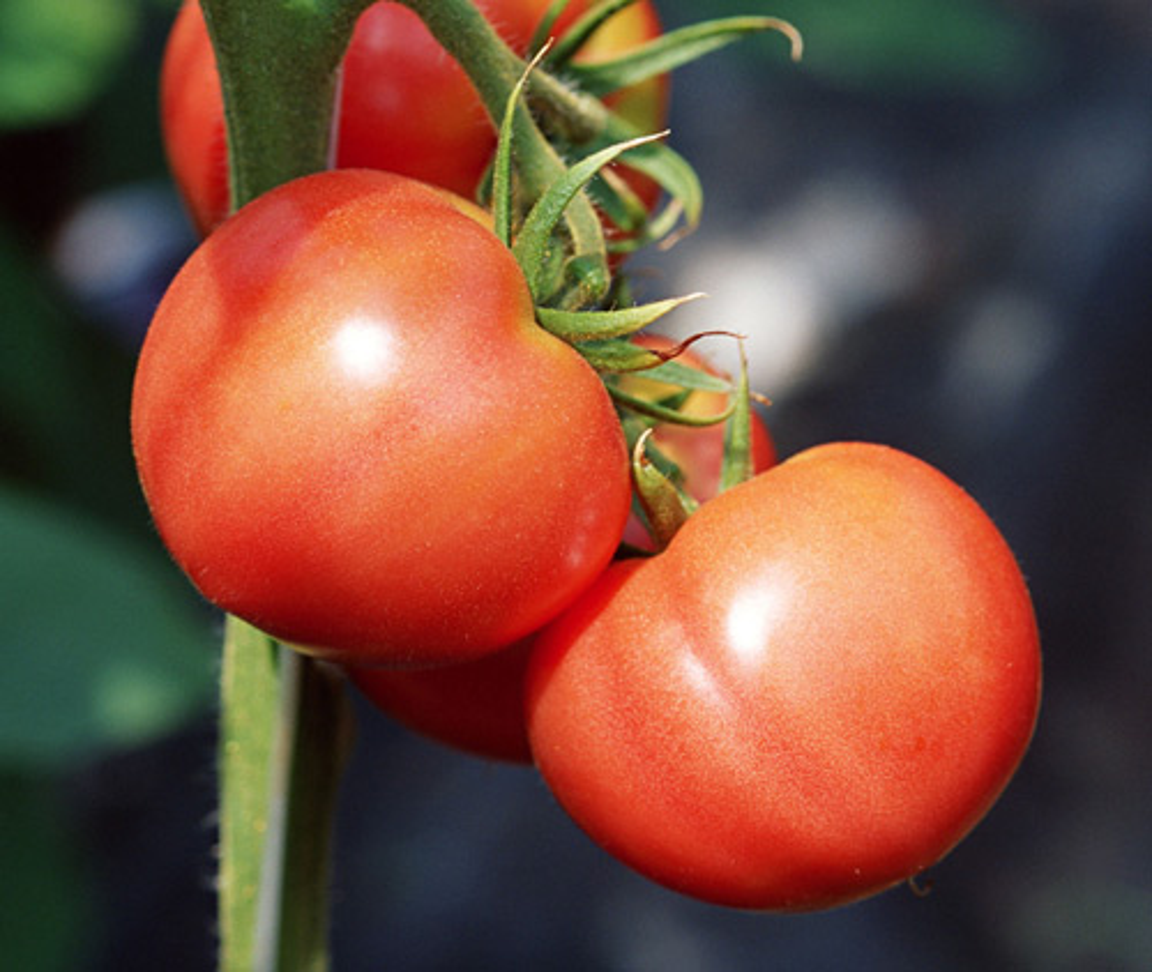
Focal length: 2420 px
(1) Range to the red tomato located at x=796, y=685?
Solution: ~320 millimeters.
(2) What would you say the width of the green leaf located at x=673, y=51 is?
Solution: ~5 millimeters.
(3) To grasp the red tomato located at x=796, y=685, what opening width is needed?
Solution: ~69 millimeters.
